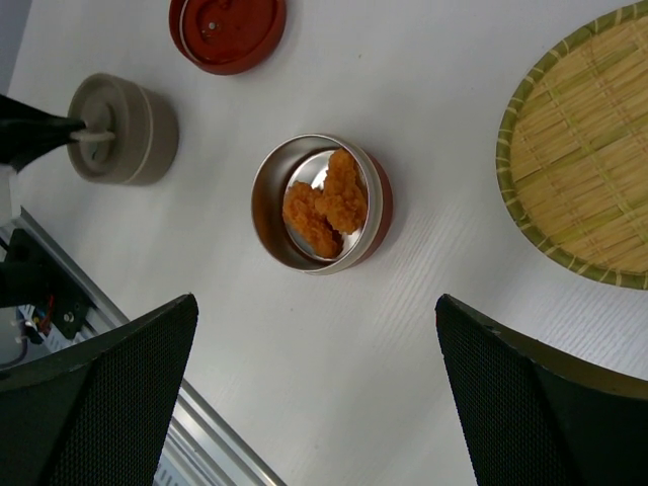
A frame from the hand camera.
Prompt: With respect to the gripper, is the woven plate @ column 582, row 152 located on the left or on the right? Return JSON.
Response: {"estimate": "right"}

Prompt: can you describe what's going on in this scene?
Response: a robot gripper's two dark fingers reach in over a white tabletop. on the table there's an open round container with a shiny metal inside holding crispy orange-brown fried pieces, along with a red lid, a closed grey container and a round woven tray. at the left, a metal rail runs along the table edge and some dark robot parts are in view.

Prompt: How far is the woven plate @ column 582, row 152 in front of your fingers, counting only the direction they point? Report lengths in inches. Return JSON.
Response: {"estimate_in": 5.5}

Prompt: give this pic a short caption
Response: fried food in a round metal-lined container

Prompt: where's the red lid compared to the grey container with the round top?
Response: the red lid is next to the grey container, lying on the same white table.

